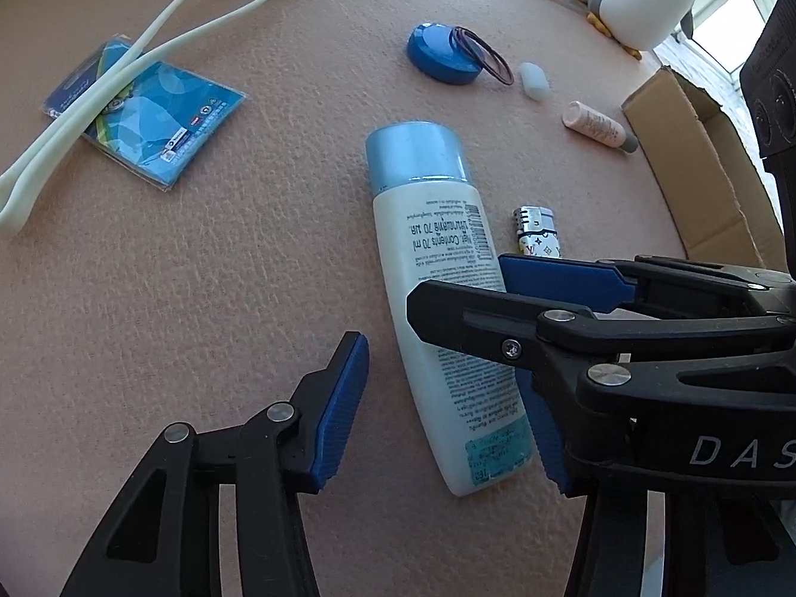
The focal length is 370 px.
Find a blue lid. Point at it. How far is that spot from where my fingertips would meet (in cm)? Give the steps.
Where the fingertips would meet: at (441, 340), depth ≈ 13.1 cm
Blue lid: at (404, 153), depth ≈ 13.8 cm
Forward = object depth − fingertip depth = 13.8 − 13.1 = 0.7 cm
Right of the fingertips ≈ -1.4 cm
Down from the fingertips ≈ -7.0 cm
Distance = √(forward² + right² + down²) = √(0.7² + (-1.4)² + (-7.0)²) = 7.2 cm
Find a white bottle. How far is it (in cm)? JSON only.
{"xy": [427, 210], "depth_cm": 13.1}
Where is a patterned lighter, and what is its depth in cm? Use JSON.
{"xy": [534, 221], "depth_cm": 17.8}
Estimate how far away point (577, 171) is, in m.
0.23
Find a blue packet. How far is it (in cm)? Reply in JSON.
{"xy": [162, 118], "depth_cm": 11.9}
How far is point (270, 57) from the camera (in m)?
0.16
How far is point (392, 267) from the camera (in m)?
0.13
